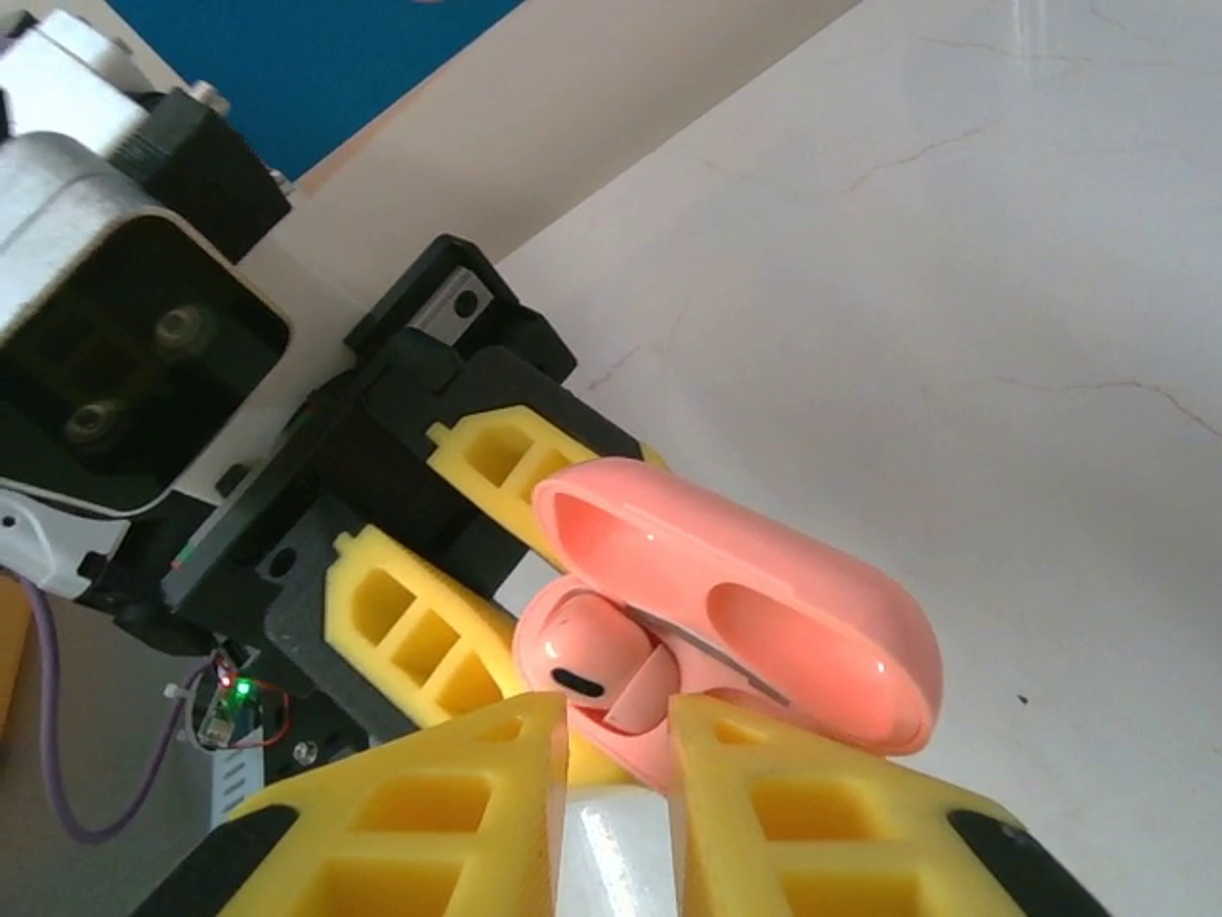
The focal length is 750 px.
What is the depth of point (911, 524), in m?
0.342
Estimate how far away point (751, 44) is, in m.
0.659
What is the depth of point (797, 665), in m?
0.092
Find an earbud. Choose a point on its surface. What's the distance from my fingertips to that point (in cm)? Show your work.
Where the fingertips would meet: pixel (617, 727), depth ≈ 9.4 cm
Earbud: pixel (596, 654), depth ≈ 10.4 cm
Forward = object depth - fingertip depth = 10.4 - 9.4 = 1.0 cm
Right of the fingertips ≈ -0.3 cm
Down from the fingertips ≈ -0.7 cm
Distance = √(forward² + right² + down²) = √(1.0² + (-0.3)² + (-0.7)²) = 1.3 cm
